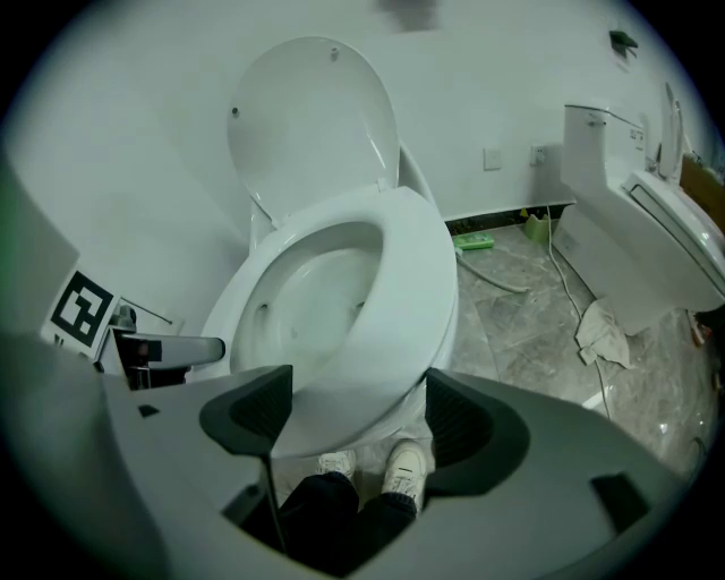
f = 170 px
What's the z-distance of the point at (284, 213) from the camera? 0.380 m
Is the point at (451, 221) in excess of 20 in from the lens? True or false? true
